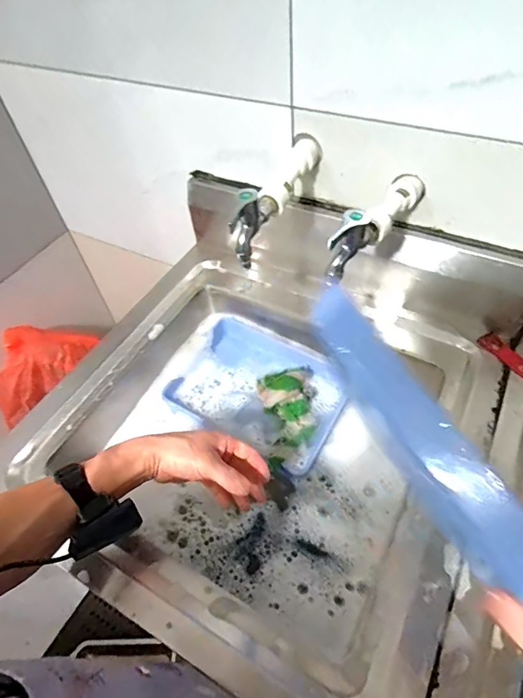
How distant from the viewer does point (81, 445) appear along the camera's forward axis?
63.9cm

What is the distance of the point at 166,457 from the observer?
49.1 centimetres

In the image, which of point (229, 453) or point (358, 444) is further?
point (358, 444)

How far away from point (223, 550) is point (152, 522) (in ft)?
0.393

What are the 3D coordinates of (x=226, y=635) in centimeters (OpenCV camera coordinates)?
(-3.8, 30.5, 44.8)

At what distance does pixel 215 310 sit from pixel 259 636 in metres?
0.565

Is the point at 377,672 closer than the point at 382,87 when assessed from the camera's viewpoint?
Yes

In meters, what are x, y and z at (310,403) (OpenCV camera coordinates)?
(0.084, 0.094, 0.724)

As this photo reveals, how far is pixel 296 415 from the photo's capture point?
2.307 ft

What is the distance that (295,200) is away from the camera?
0.711 metres

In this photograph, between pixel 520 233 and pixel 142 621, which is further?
pixel 520 233

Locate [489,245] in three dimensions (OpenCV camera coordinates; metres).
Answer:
(0.329, -0.149, 0.608)

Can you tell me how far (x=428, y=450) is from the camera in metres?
0.610

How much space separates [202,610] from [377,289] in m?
0.554

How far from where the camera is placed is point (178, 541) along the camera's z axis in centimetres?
61.6

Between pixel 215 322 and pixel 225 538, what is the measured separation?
15.70 inches

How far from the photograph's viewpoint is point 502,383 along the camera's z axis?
1.992 ft

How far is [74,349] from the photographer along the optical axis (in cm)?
106.0

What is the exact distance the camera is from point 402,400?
0.664m

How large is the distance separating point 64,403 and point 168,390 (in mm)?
175

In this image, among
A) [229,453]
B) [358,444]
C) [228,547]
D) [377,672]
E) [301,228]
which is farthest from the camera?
[301,228]

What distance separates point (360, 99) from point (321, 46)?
9.9cm

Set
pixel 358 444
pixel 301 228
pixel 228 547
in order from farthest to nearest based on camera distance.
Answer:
pixel 301 228 → pixel 358 444 → pixel 228 547
